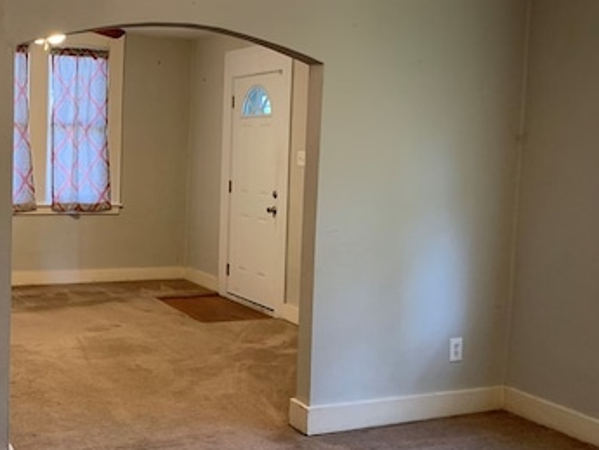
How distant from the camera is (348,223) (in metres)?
3.90

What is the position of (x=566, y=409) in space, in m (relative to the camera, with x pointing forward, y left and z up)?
(4.18, -1.34, -0.93)

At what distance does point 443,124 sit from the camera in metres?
4.13

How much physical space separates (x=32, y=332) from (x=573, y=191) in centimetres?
366

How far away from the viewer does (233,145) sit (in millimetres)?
7132

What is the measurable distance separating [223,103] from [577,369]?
13.8 ft

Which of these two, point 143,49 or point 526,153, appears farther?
point 143,49

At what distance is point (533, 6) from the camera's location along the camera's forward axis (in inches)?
169

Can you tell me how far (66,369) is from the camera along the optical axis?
467cm

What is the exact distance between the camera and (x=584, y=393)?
410 cm

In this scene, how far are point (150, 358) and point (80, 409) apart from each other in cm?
102

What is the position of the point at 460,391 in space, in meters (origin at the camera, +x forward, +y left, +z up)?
(4.35, -0.85, -0.89)

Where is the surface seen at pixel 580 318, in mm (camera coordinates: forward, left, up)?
(4113, -1384, -465)

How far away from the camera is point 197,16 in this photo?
340 cm

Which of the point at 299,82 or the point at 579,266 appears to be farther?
the point at 299,82

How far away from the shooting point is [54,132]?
7.15 meters

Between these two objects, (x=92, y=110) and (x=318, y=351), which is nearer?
(x=318, y=351)

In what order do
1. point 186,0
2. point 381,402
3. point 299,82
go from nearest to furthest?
point 186,0 → point 381,402 → point 299,82

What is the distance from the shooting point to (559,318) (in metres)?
4.21

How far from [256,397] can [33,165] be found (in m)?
3.83

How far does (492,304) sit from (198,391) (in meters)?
1.69

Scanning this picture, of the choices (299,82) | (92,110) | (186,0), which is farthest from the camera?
(92,110)

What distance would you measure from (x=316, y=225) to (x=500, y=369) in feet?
4.76
